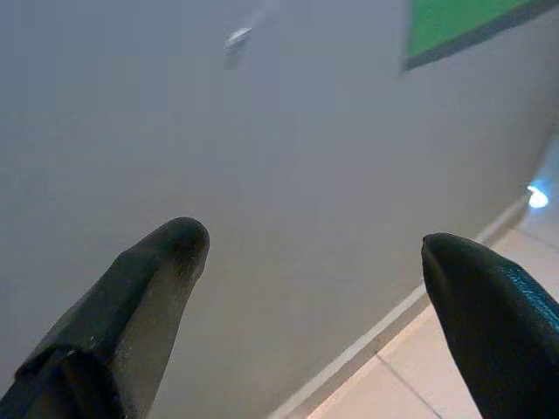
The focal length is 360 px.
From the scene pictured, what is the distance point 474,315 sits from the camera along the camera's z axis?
7.5 cm

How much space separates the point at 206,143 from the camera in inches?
9.48

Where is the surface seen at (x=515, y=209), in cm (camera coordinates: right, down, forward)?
(60.1, 0.3, 91.2)

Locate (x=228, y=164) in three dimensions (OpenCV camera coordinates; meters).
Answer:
(-0.040, -0.033, 0.263)

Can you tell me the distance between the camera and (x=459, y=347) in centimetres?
8.3

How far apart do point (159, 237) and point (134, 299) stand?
0.024 m

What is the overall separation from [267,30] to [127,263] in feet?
0.650

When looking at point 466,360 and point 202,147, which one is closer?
point 466,360

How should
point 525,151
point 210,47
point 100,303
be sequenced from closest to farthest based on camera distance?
point 100,303
point 210,47
point 525,151

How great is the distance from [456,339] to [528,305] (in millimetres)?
24

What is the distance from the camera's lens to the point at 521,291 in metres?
0.067

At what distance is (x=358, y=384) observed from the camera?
29.78 inches

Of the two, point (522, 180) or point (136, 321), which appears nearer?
point (136, 321)

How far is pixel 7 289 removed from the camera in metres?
0.210

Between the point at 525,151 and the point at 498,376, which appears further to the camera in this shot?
the point at 525,151

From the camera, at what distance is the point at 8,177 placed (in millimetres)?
181

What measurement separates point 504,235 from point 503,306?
1006 mm

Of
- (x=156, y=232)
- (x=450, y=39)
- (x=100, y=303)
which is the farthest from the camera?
(x=450, y=39)

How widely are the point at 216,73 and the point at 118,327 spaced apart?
19.0 centimetres

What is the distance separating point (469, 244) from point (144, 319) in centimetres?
7.7

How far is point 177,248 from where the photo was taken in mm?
86

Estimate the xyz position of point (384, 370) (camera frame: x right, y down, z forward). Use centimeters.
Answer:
(22.1, 35.0, 76.7)

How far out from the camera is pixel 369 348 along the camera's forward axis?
753mm
